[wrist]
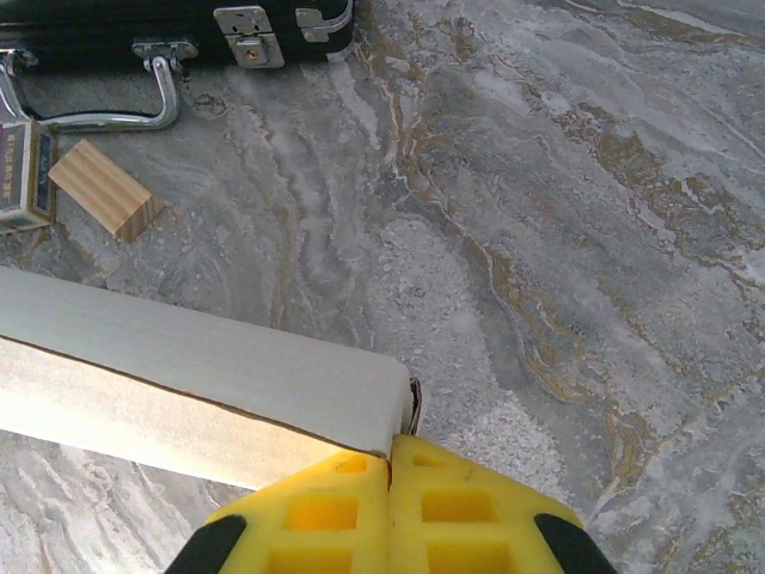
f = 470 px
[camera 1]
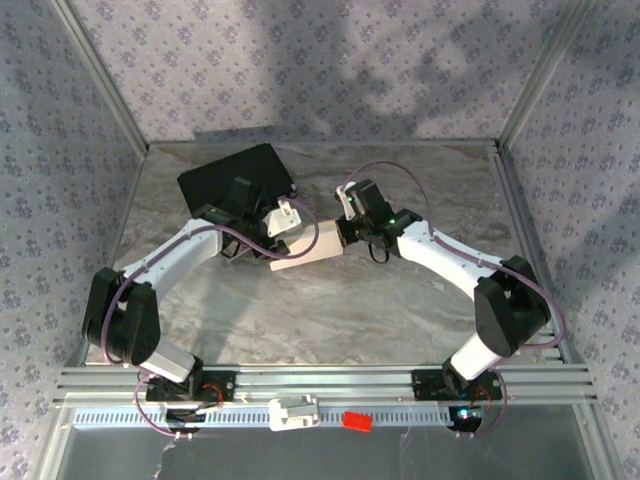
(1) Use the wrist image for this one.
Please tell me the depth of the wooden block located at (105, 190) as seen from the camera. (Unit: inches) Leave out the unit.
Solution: 9.9
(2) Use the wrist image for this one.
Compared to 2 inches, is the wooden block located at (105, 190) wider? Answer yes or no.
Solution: no
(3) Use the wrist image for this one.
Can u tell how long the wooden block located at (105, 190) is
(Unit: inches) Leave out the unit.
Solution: 2.5
